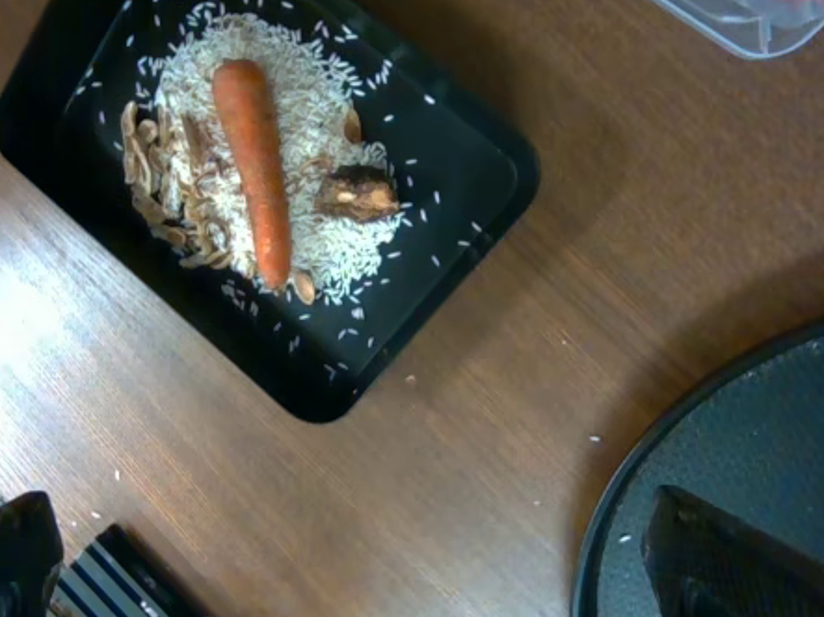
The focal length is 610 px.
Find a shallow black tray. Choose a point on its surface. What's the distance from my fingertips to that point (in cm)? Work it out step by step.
Where the fingertips would meet: pixel (351, 522), depth ≈ 9.5 cm
Shallow black tray: pixel (77, 77), depth ≈ 37.0 cm
Forward = object depth − fingertip depth = 37.0 − 9.5 = 27.5 cm
Right of the fingertips ≈ -17.2 cm
Down from the fingertips ≈ -17.7 cm
Distance = √(forward² + right² + down²) = √(27.5² + (-17.2)² + (-17.7)²) = 37.0 cm
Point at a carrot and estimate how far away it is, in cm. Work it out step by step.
Location: (240, 91)
Edges: (232, 59), (288, 277)
Size in the image = √((288 − 232)² + (277 − 59)²) = 225 px
Physical size ≈ 12.0 cm
Distance from the camera = focal length × physical size ÷ size in the image = 610 × 12.0 ÷ 225 = 32.5 cm
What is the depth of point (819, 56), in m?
0.280
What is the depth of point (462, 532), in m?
0.363
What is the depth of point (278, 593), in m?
0.402
